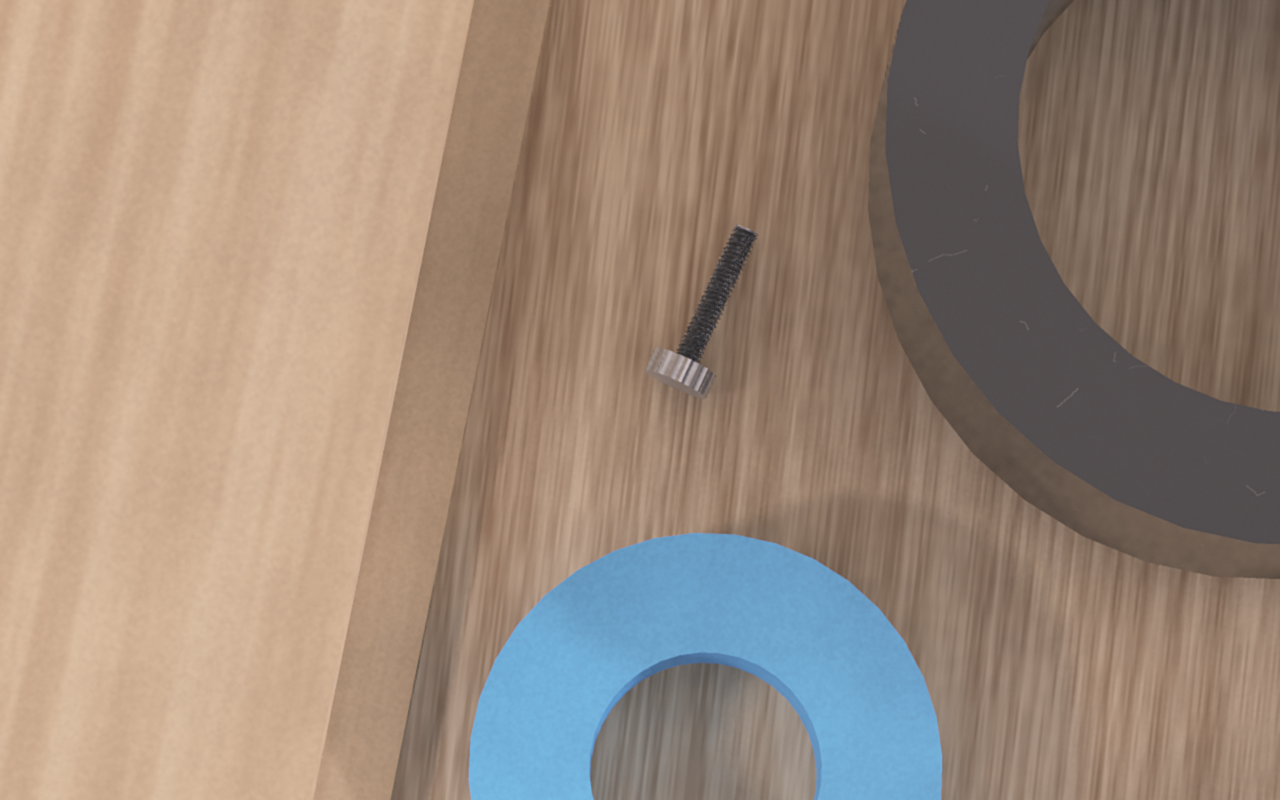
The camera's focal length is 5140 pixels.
What distance separates point (38,324) from the bolt at (703,322), in meters? Number only.
0.180

At what distance from the camera does the bolt at (703,322) appear, in meters? Number only.
0.727

What distance is there between point (347,446) and point (538,35), in meters? Number only.
0.182

Give the range difference of point (1199,635) relative to point (38,324). In meters, please. Number only.
0.165

Find the distance between point (538,35) and the camera. In meters, please. Number only.
0.733

whether point (347,446) is farther from the viewer than point (1218,547)
no

Give me the range from the camera to point (494,609). In meters, please. Number only.
0.728

What's the depth to point (297,784), in meters? Number only.
0.557

